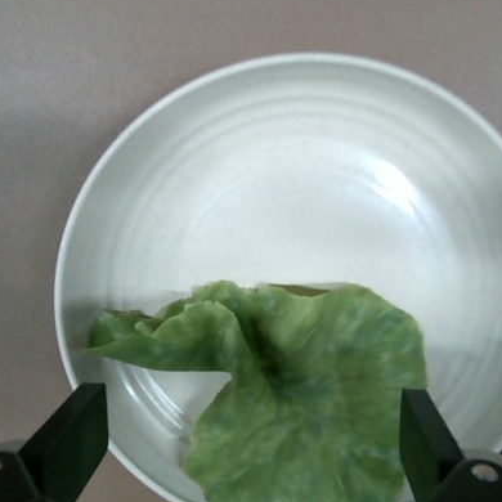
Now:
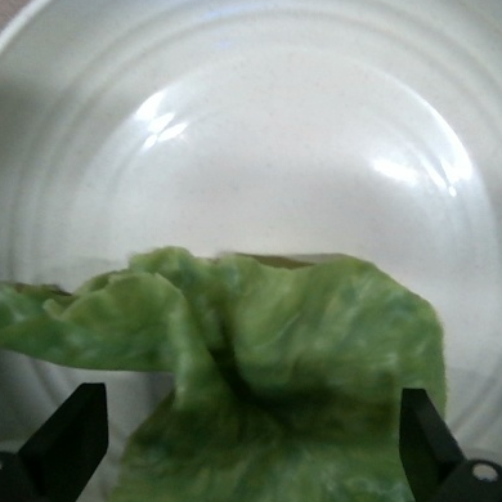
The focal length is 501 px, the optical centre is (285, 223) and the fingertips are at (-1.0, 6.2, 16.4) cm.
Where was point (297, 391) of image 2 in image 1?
[317, 382]
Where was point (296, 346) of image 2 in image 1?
[315, 350]
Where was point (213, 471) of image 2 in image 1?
[257, 442]
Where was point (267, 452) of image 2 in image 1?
[296, 427]
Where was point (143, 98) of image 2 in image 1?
[200, 175]
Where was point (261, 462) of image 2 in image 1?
[292, 435]
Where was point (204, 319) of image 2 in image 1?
[248, 332]
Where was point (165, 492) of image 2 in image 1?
[224, 458]
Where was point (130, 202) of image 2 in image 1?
[192, 249]
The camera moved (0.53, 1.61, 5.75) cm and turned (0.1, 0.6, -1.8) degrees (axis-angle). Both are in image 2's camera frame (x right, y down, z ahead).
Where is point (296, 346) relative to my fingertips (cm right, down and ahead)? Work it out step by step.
Match in image 1: (315, 350)
Lens distortion: small
Corrected for the turn = (315, 350) rotated by (-0.1, -0.6, 1.8) degrees = (306, 352)
Disparity in x = 306 - 296 = 10 px
Pixels from centre = 306 - 285 = 21 px
Depth = (focal length * move right - pixels from centre * move ahead) / disparity = (501 * 0.53 - 21 * 5.75) / 10 = (265.53 - 120.75) / 10 = 144.78 / 10 = 14.5 cm
Right of the camera = (x - centre x) * depth / focal length = (296 - 285) * 14.5 / 501 = 0.3 cm
Down from the camera = (y - centre y) * depth / focal length = (346 - 223) * 14.5 / 501 = 3.6 cm
From the fingertips = (right, down, depth) - fingertips = (0.3, 3.6, 14.5) - (-1.0, 6.2, 16.4) = (1.3, -2.6, -1.9) cm
Between the fingers? no
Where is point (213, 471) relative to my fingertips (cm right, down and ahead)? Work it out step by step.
Match in image 1: (257, 442)
Lens distortion: small
Corrected for the turn = (257, 442) rotated by (-0.1, -0.6, 1.8) degrees = (245, 442)
Disparity in x = 245 - 213 = 32 px
Pixels from centre = 245 - 285 = -40 px
Depth = (focal length * move right - pixels from centre * move ahead) / disparity = (501 * 0.53 - (-40) * 5.75) / 32 = (265.53 - (-230)) / 32 = 495.53 / 32 = 15.5 cm
Right of the camera = (x - centre x) * depth / focal length = (213 - 285) * 15.5 / 501 = -2.2 cm
Down from the camera = (y - centre y) * depth / focal length = (471 - 223) * 15.5 / 501 = 7.7 cm
From the fingertips = (right, down, depth) - fingertips = (-2.2, 7.7, 15.5) - (-1.0, 6.2, 16.4) = (-1.2, 1.5, -0.9) cm
Between the fingers? maybe
